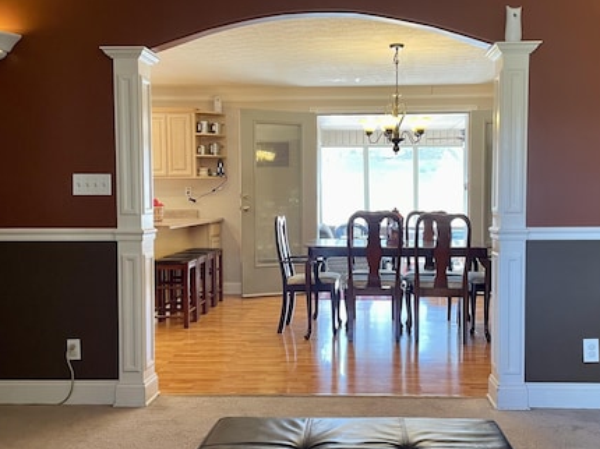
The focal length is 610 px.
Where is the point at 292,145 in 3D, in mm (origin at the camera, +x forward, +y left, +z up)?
(7226, 85, 919)

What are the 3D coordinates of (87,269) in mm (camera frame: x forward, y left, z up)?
(3490, 1184, -255)

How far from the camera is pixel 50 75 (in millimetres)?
3474

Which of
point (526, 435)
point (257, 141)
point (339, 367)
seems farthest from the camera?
point (257, 141)

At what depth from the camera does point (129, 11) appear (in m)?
3.44

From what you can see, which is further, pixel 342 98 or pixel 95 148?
pixel 342 98

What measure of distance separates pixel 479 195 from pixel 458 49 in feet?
7.54

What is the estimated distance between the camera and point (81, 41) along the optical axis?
346 cm

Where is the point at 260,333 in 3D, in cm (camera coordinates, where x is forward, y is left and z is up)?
(521, 33, -93)

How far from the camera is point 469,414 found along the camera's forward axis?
3.17m

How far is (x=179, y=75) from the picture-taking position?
6.65 meters

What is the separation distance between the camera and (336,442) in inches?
71.7

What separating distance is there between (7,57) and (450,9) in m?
2.43

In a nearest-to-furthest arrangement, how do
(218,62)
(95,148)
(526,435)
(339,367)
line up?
(526,435)
(95,148)
(339,367)
(218,62)

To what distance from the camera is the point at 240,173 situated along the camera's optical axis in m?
7.22

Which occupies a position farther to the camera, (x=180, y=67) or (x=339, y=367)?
(x=180, y=67)

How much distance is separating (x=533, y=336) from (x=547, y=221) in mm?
637

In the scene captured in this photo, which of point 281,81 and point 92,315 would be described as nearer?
point 92,315

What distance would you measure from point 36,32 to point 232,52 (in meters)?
2.20

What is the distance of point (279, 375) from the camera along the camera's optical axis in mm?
3963

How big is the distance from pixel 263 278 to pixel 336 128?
4079 millimetres

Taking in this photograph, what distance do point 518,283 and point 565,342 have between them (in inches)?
16.6

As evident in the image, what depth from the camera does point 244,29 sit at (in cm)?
475
